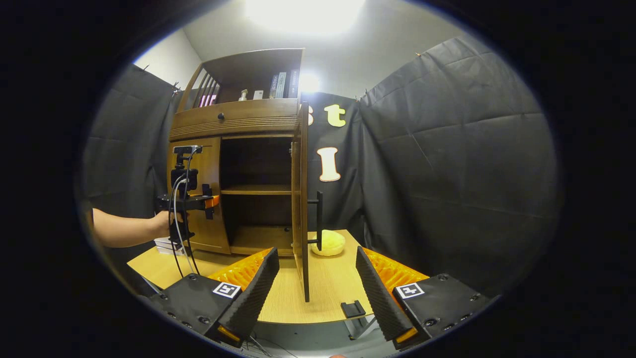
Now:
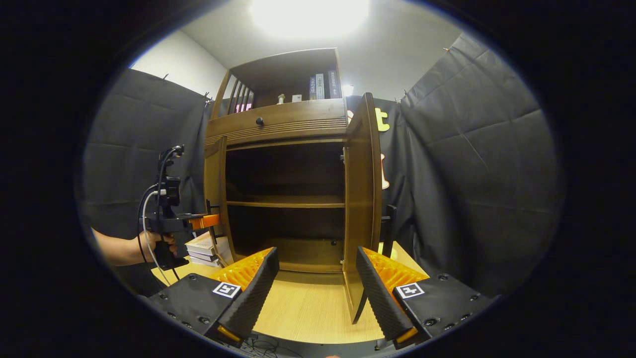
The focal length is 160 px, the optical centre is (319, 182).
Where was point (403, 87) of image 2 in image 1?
[365, 87]
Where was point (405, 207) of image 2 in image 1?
[355, 198]
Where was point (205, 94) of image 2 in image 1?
[175, 84]
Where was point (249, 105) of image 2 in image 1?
[214, 97]
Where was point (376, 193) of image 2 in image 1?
[302, 182]
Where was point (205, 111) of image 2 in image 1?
[171, 101]
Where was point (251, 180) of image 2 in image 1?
hidden
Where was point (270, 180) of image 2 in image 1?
[227, 170]
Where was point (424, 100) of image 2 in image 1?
[381, 100]
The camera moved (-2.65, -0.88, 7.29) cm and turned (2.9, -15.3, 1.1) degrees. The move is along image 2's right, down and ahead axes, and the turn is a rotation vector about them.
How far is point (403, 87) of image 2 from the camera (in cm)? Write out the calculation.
Same point in image 1: (365, 87)
Lens distortion: too large to triangulate
Depth ≈ 133.0 cm
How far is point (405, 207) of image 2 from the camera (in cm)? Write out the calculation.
Same point in image 1: (355, 198)
Lens distortion: too large to triangulate
Depth ≈ 109.7 cm
